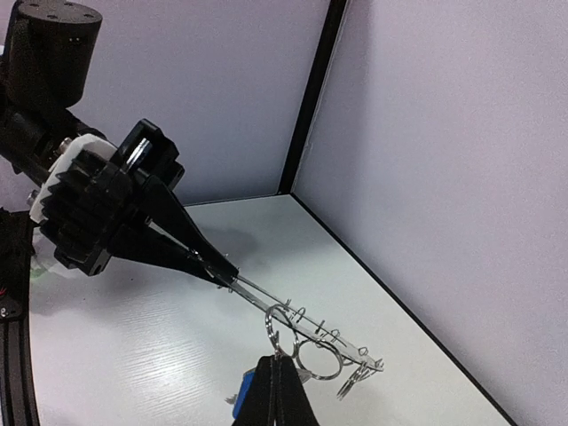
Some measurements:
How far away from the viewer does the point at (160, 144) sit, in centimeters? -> about 18.2 centimeters
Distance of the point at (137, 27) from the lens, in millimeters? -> about 503 millimeters
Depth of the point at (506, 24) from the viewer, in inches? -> about 14.3 inches
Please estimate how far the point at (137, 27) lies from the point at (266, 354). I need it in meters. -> about 0.671 meters
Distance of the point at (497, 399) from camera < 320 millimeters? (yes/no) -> no
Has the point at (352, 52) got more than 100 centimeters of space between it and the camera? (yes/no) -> no
